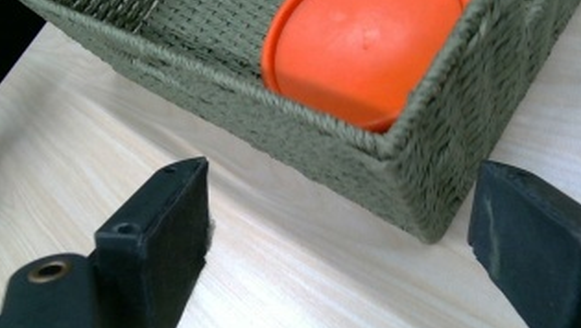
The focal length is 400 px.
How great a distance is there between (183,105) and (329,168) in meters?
0.183

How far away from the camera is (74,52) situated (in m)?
0.505

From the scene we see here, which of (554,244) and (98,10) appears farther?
(98,10)

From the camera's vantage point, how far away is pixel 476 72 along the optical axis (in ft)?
0.503

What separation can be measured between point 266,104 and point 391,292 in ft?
0.435

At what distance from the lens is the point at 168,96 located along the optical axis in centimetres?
34.0

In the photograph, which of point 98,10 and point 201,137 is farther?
point 98,10

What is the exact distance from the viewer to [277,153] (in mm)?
261

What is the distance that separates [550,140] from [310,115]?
0.150 meters

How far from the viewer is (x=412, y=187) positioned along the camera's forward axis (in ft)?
0.499

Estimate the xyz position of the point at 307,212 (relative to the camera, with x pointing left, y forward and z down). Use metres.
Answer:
(-0.011, 0.266, 0.032)

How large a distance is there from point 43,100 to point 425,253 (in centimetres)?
48.5

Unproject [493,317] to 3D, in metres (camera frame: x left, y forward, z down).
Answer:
(-0.100, 0.196, 0.076)

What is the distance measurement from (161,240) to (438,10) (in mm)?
244

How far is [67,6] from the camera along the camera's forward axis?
1.233ft

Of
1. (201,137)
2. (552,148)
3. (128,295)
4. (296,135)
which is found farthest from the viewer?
(201,137)

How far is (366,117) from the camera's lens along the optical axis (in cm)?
25.1

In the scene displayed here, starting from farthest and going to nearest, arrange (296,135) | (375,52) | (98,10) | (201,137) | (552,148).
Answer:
(98,10) > (201,137) > (375,52) > (552,148) > (296,135)

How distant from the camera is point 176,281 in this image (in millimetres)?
80

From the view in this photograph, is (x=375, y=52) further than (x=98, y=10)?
No

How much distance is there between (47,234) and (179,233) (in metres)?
0.376

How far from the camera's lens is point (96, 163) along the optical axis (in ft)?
1.296

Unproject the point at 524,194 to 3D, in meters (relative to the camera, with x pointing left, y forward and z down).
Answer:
(-0.048, 0.080, 0.006)
